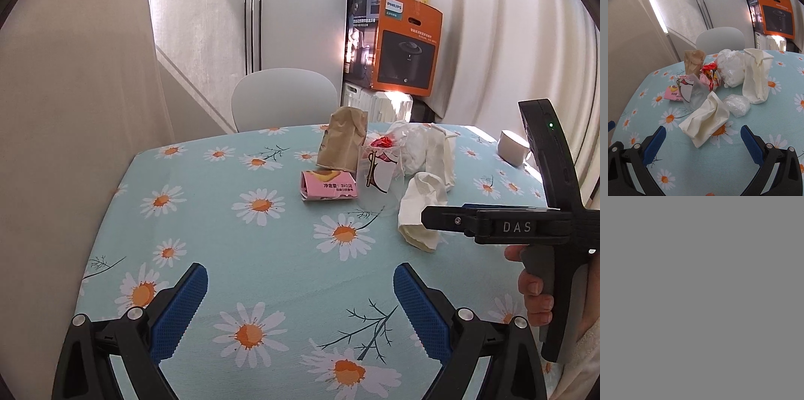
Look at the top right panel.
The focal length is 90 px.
Does the crumpled cream paper bag located at (705, 120) have a width larger than 3.8 cm? Answer: yes
How far from the camera would you say the upright cream bag located at (757, 78) is? Roughly is fine. Answer: ~13 cm
